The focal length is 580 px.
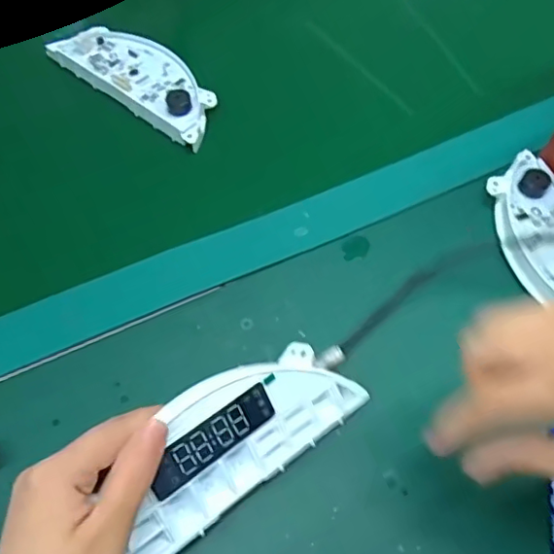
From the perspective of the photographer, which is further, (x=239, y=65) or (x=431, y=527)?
(x=239, y=65)

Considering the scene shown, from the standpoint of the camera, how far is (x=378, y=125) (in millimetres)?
541

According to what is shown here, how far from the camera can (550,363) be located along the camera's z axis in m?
0.246

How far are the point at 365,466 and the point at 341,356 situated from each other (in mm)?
66

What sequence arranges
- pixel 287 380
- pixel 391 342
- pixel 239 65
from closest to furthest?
pixel 287 380
pixel 391 342
pixel 239 65

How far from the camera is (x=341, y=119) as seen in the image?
1.820ft

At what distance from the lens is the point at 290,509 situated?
32.9 centimetres

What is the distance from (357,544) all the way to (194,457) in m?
0.106

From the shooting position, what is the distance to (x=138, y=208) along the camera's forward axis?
3.362ft

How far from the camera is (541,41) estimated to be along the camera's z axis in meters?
0.597

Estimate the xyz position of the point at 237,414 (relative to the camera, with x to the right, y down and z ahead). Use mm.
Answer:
(-21, 72, 306)

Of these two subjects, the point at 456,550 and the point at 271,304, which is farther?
the point at 271,304

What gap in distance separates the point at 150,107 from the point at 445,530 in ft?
1.259

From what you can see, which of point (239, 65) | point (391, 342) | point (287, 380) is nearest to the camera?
point (287, 380)

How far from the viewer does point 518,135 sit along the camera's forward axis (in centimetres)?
45.6

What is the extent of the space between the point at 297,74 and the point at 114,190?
53.5cm

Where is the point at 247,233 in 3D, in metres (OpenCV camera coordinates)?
(-0.022, -0.033, 0.443)

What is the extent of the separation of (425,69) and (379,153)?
0.309 feet

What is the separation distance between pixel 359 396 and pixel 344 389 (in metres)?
0.012

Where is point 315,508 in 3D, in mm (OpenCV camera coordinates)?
(22, 131, 331)

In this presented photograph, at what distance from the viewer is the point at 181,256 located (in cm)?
43.7

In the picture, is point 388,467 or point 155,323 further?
point 155,323

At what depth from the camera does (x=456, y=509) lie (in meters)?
0.331
